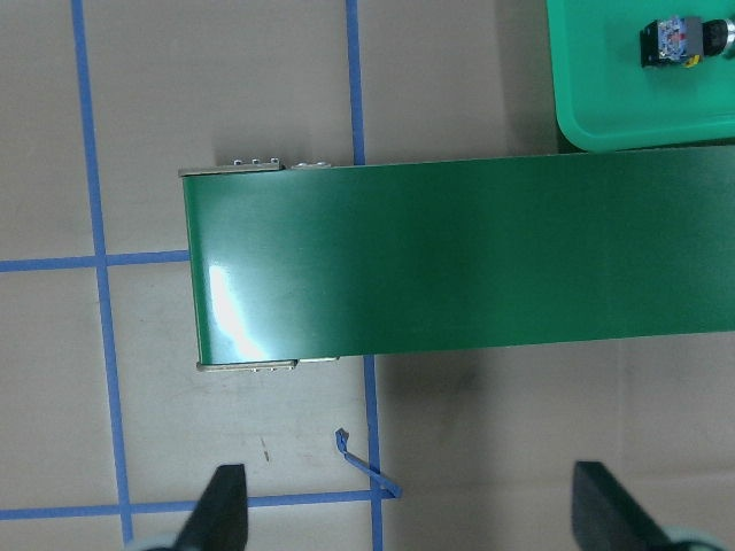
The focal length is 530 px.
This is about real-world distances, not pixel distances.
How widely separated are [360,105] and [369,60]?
0.130 feet

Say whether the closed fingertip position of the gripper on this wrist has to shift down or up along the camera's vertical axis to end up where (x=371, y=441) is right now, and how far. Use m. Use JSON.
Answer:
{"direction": "down", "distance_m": 0.100}

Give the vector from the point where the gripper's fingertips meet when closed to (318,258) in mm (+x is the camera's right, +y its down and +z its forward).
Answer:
(-54, -71, 252)

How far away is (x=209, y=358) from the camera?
41.9cm

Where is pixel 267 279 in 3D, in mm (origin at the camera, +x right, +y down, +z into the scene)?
(-82, 4, 414)

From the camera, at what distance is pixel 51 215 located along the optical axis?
0.478 meters

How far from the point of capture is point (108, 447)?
50.0 cm

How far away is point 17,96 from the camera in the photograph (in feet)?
1.534

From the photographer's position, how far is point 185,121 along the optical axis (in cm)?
47.3

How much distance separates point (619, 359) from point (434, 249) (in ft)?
0.748

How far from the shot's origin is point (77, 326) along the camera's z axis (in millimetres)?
488

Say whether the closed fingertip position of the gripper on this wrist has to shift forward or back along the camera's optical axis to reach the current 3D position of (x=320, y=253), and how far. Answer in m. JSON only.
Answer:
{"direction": "forward", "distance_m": 0.252}

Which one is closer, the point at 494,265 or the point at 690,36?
the point at 494,265

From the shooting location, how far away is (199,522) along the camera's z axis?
0.371 ft

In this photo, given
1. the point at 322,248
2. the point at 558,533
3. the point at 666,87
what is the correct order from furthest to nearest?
the point at 558,533 > the point at 666,87 > the point at 322,248

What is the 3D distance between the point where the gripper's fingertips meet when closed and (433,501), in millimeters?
389

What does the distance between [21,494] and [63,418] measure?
8.7 cm

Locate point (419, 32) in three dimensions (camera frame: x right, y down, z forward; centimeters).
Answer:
(4.2, -21.5, 47.1)

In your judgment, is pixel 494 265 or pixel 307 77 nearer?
pixel 494 265

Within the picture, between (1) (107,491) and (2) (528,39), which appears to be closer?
(2) (528,39)

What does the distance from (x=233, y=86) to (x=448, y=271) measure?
9.93 inches

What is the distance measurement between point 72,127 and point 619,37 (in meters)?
0.493

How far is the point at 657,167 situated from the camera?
41.2cm

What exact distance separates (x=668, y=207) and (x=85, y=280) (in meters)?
0.503

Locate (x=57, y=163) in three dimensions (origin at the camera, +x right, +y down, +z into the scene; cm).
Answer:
(-28.1, -10.0, 47.4)

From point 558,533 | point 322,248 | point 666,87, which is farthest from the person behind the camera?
point 558,533

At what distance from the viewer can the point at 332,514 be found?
1.674 ft
